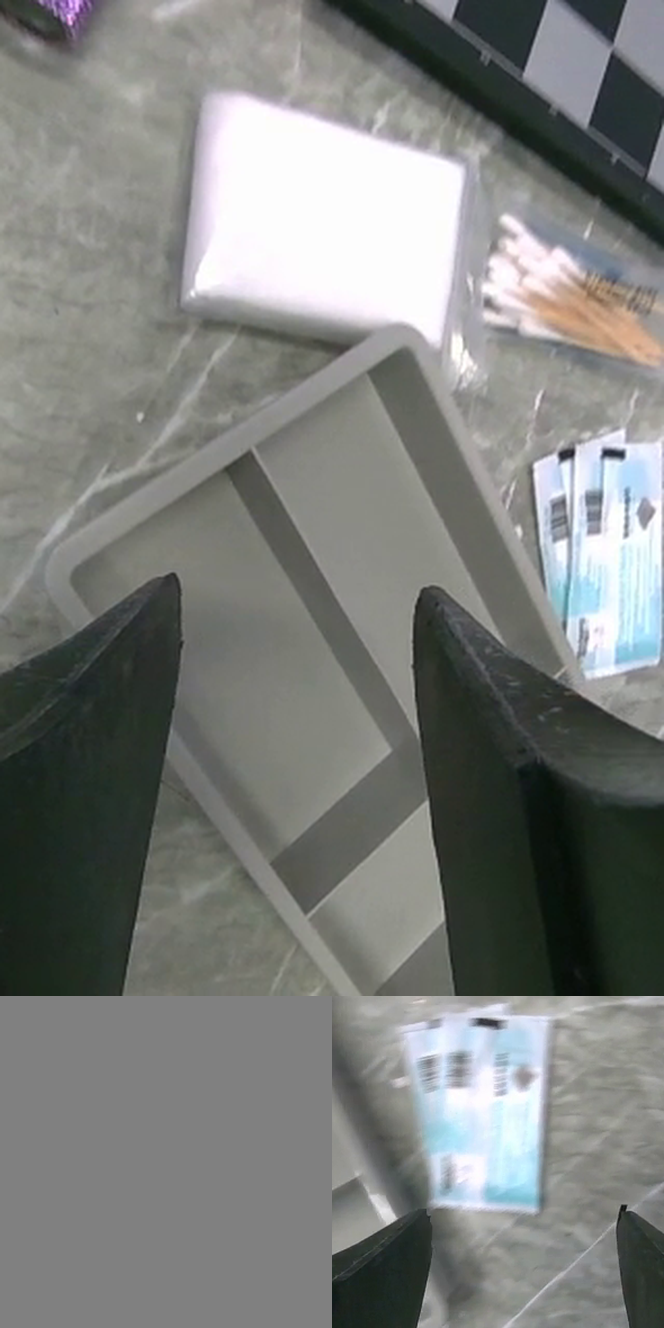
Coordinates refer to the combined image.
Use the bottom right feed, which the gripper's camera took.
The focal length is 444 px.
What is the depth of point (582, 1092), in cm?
23.5
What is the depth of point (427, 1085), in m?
0.24
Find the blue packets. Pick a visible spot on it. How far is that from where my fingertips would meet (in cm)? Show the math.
Where the fingertips would meet: at (522, 1221), depth ≈ 14.9 cm
Blue packets: at (490, 1112), depth ≈ 23.6 cm
Ahead = object depth - fingertip depth = 23.6 - 14.9 = 8.7 cm
Right of the fingertips ≈ -2.0 cm
Down from the fingertips ≈ -4.7 cm
Distance = √(ahead² + right² + down²) = √(8.7² + (-2.0)² + (-4.7)²) = 10.1 cm
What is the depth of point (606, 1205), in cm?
23.9
